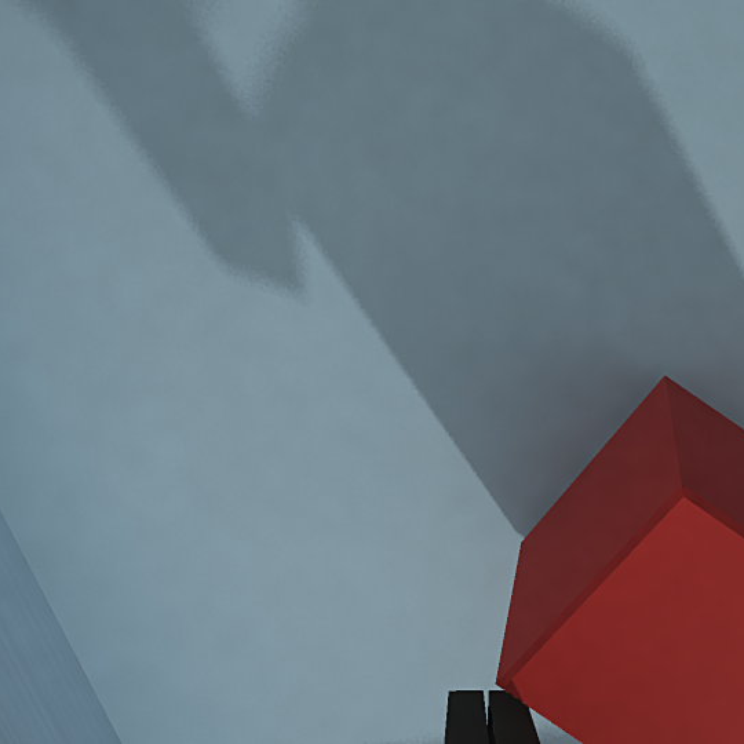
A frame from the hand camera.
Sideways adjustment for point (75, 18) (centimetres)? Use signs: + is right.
-6.2
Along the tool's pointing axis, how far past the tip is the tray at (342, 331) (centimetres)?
4.1
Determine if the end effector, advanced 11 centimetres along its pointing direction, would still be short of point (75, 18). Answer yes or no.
no
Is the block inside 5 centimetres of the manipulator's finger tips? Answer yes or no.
yes
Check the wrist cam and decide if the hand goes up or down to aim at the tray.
up
